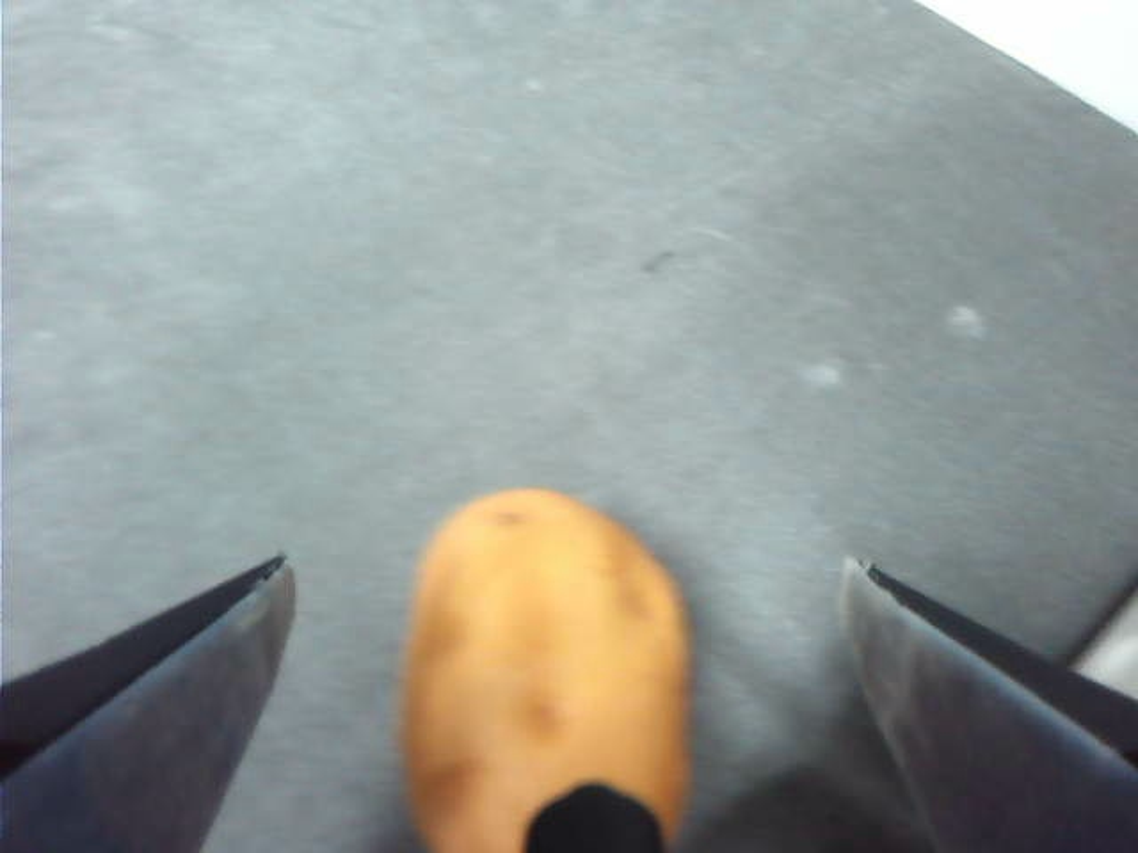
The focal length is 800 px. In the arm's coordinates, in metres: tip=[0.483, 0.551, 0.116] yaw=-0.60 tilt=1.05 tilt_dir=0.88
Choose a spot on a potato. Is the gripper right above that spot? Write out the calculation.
Potato: at (543, 667)
Where the gripper would land: (556, 647)
Error right in the image ≈ -0.002 m
Error up in the image ≈ -0.004 m
Image right, in the arm's axes = (cos(yaw), sin(yaw)) = (cos(-0.60), sin(-0.60)) = (0.825, -0.565)
Image up, in the arm's axes = (-sin(yaw), cos(yaw)) = (0.565, 0.825)
Move = error right * image right + error up * image up = -0.002 * (0.825, -0.565) + (-0.004) * (0.565, 0.825) = (-0.004, -0.002) m
Goal = tip + move = (0.483, 0.551) + (-0.004, -0.002) = (0.479, 0.549) m
Distance to move = sqrt((-0.004)^2 + (-0.002)^2) = 0.004 m
Lined up (within 0.02 m)? 0.004 < 0.02, so yes
